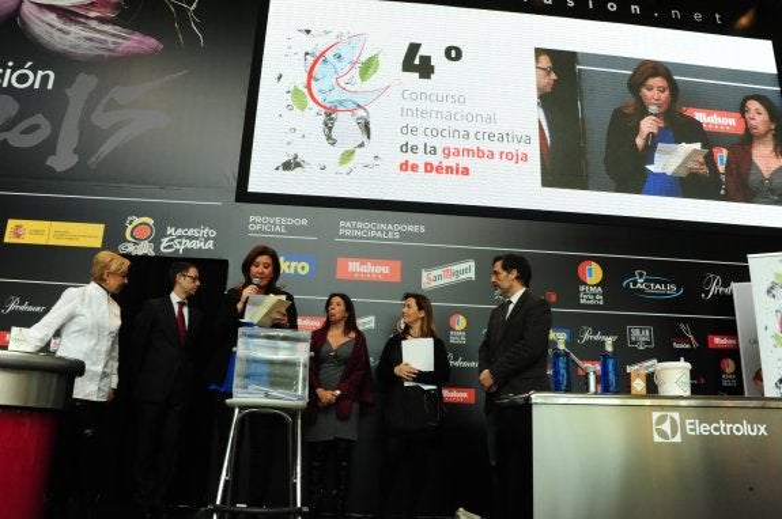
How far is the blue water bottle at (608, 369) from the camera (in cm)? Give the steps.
Edge pixels: (609, 337), (609, 393)
Physical size ≈ 26.8 cm
Apparent size = 393 - 337 = 56 px
Focal length ≈ 680 px
Depth = focal length * physical size / apparent size = 680 * 26.8 / 56 = 325.4 cm
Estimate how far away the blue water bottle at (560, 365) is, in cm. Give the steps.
Edge pixels: (560, 338), (560, 391)
Physical size ≈ 24.8 cm
Apparent size = 391 - 338 = 53 px
Depth = focal length * physical size / apparent size = 680 * 24.8 / 53 = 318.2 cm
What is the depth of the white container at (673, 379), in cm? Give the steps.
Edge pixels: (682, 357), (682, 396)
Physical size ≈ 15.3 cm
Apparent size = 396 - 357 = 39 px
Depth = focal length * physical size / apparent size = 680 * 15.3 / 39 = 266.8 cm
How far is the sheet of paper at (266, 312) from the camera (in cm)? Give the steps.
Edge pixels: (245, 307), (288, 307)
Physical size ≈ 19.6 cm
Apparent size = 288 - 245 = 43 px
Depth = focal length * physical size / apparent size = 680 * 19.6 / 43 = 310.0 cm
